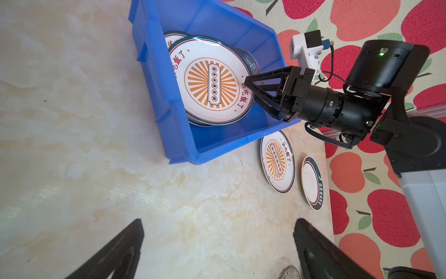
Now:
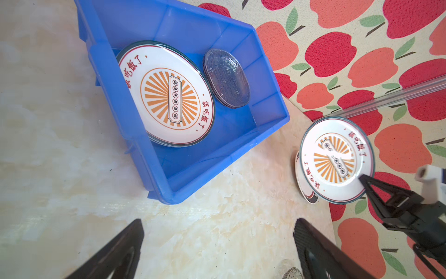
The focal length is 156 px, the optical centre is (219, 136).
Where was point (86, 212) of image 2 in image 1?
[117, 166]
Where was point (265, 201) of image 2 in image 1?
[269, 197]
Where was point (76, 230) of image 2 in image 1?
[108, 179]
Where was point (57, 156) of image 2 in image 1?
[99, 114]
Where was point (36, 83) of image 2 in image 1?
[90, 51]
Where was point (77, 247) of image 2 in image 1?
[107, 193]
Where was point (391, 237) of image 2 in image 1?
[394, 257]
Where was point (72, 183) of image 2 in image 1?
[109, 139]
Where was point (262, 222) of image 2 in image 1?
[266, 215]
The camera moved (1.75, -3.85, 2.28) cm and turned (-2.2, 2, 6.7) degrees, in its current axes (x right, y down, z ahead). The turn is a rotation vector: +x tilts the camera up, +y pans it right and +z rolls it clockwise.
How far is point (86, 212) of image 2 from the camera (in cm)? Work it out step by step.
In image 1: (117, 166)
Lens distortion: small, but non-square pixels can throw off triangulation
Depth ≈ 18.5 cm
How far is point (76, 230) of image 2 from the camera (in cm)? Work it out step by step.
In image 1: (108, 179)
Lens distortion: small, but non-square pixels can throw off triangulation
Depth ≈ 17.7 cm
